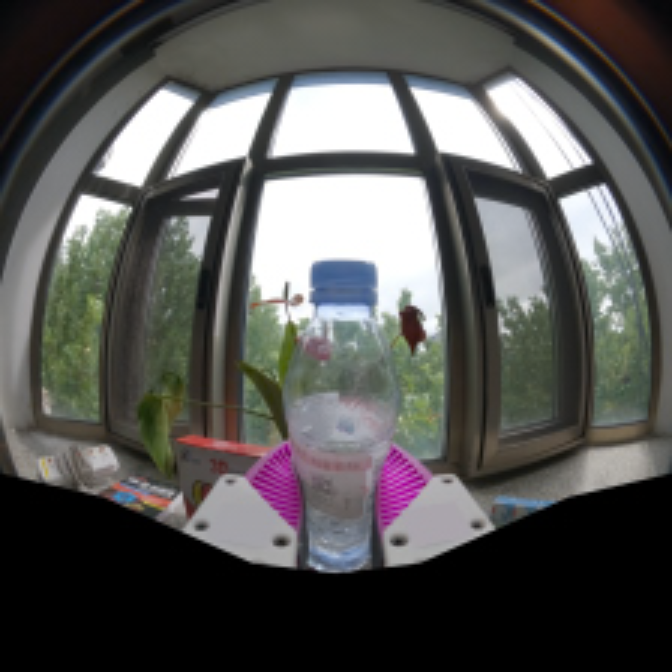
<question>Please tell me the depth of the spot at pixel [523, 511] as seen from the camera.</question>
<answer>29.1cm</answer>
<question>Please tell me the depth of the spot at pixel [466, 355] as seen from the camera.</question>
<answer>70.3cm</answer>
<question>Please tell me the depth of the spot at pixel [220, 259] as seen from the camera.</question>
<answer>71.8cm</answer>
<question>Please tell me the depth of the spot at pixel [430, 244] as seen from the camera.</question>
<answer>81.7cm</answer>
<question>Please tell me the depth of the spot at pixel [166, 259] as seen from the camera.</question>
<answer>82.4cm</answer>
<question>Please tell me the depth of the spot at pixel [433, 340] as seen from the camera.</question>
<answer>76.8cm</answer>
